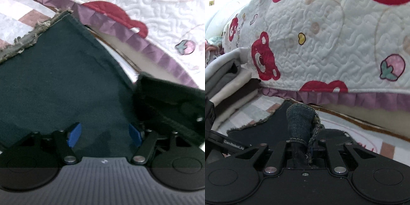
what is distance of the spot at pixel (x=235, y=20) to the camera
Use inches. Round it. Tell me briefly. Close to 23 inches.
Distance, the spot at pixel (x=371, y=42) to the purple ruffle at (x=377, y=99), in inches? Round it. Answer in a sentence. They're about 6 inches apart.
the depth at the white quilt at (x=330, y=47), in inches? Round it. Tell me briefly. Roughly 12 inches.
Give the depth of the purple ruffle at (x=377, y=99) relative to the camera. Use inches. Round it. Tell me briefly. Roughly 11 inches from the viewpoint.
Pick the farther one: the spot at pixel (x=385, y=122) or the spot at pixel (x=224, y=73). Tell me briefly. Farther: the spot at pixel (x=224, y=73)
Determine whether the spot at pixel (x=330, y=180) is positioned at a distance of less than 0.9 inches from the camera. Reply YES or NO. NO
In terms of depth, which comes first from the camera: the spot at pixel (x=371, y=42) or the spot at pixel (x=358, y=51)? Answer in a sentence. The spot at pixel (x=371, y=42) is closer.
